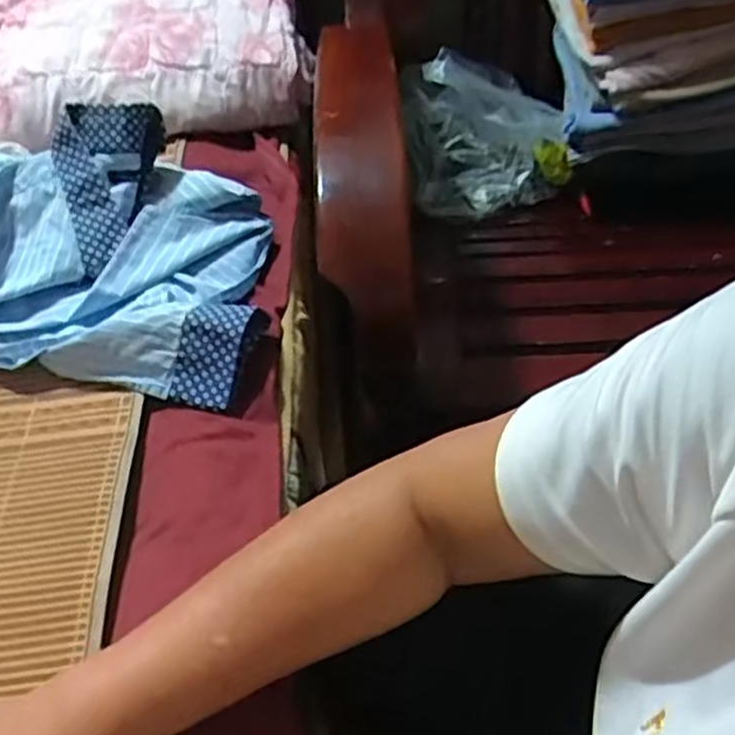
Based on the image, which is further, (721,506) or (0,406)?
(0,406)

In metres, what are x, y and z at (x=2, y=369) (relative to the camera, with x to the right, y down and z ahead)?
(-0.286, 0.001, 0.617)

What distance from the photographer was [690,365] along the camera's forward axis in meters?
0.294

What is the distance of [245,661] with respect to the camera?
404 millimetres

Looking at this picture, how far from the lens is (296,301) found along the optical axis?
0.686 metres

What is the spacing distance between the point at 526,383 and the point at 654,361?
490 mm

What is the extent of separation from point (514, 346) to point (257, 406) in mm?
303

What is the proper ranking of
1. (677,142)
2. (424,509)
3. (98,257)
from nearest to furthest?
(424,509) < (98,257) < (677,142)

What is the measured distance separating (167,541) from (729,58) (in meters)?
0.761

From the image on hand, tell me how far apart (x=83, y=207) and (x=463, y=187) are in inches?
17.91

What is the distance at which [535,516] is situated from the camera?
1.179 ft

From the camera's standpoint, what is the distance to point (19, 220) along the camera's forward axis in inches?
26.45

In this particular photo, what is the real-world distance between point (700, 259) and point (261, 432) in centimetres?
58.8

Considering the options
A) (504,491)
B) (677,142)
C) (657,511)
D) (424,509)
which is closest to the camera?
(657,511)

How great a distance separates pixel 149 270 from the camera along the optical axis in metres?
0.649

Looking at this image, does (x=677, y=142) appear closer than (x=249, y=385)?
No

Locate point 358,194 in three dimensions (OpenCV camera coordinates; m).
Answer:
(-0.007, -0.134, 0.619)

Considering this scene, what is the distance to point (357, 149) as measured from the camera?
25.30 inches

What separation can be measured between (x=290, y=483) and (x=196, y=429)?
0.264 ft

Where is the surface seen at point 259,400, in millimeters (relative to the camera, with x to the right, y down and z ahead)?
(-81, 24, 592)

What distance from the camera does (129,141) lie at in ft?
2.177

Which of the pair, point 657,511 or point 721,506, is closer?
point 721,506

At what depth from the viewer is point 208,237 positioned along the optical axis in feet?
2.212
